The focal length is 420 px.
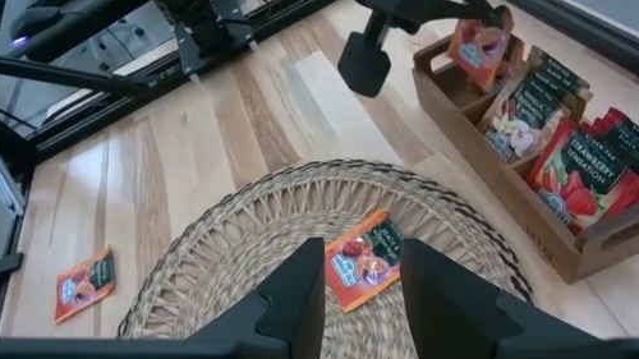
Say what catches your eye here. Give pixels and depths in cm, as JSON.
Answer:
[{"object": "brown wooden tray", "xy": [585, 252], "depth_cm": 26.0}]

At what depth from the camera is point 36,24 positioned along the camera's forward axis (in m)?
0.90

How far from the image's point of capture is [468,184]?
37.9 centimetres

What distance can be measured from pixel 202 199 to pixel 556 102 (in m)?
0.38

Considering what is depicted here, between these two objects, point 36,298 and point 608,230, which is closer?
point 608,230

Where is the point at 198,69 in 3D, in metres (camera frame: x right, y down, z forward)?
(-0.188, -0.171, 0.650)

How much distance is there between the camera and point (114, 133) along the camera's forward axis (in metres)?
0.66

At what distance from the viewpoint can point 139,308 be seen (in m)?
0.43

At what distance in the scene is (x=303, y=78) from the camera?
568 millimetres

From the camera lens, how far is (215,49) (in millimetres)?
657

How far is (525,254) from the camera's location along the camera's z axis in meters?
0.32

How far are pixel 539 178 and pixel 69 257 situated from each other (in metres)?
0.53

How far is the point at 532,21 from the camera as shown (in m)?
0.48

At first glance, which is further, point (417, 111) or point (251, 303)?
point (417, 111)

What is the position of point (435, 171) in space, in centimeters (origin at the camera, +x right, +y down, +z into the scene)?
(11.1, -0.7, 40.0)

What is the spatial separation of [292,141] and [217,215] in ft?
0.40

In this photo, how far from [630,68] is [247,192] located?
0.40 meters

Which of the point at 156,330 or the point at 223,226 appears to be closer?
the point at 156,330
